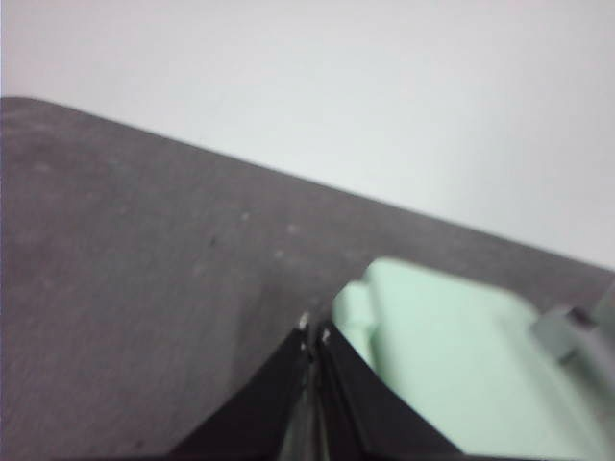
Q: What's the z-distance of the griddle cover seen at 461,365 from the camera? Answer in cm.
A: I'd say 29.3 centimeters.
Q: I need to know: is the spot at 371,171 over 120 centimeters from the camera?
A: no
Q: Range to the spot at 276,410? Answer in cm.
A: Maybe 7.8 centimeters.
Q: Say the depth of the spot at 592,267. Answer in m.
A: Looks like 0.854 meters.
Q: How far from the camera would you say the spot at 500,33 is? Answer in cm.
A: Somewhere near 64.8 centimeters.
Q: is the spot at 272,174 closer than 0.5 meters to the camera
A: no
